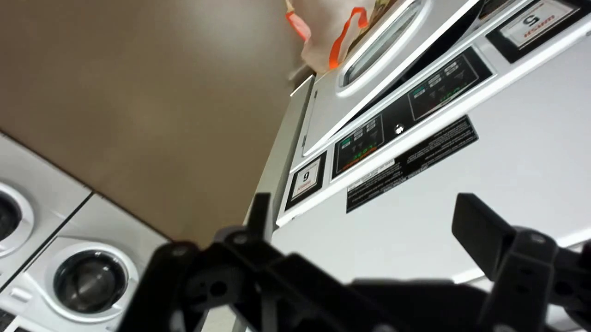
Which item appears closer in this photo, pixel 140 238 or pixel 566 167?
pixel 566 167

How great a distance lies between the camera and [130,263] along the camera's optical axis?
2320 mm

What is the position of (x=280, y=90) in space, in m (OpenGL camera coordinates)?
(-0.097, 0.400, -1.763)

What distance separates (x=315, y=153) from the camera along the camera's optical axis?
85.8 centimetres

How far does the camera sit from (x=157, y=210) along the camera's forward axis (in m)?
2.44

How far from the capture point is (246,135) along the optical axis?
1.96 metres

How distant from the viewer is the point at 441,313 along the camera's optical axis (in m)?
0.09

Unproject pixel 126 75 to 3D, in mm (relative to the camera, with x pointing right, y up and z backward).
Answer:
(-943, 503, -1860)

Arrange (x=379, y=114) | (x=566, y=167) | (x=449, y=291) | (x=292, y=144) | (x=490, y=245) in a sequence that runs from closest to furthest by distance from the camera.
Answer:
(x=449, y=291), (x=490, y=245), (x=566, y=167), (x=379, y=114), (x=292, y=144)

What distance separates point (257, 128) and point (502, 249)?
1.84 metres

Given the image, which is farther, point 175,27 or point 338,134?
point 175,27

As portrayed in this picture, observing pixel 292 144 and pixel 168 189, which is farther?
pixel 168 189

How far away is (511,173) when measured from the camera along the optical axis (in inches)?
14.75

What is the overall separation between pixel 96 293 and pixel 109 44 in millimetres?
1555

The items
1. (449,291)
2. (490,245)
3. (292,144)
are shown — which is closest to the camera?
(449,291)

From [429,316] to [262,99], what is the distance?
1.79m

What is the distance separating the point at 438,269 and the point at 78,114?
2287 millimetres

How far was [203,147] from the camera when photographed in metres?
2.06

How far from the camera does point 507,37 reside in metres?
0.56

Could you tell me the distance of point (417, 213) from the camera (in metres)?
0.44

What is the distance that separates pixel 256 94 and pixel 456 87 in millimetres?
1348

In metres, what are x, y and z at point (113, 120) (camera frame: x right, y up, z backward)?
(-1.114, 0.282, -2.043)

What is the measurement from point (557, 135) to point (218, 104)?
170.0 cm
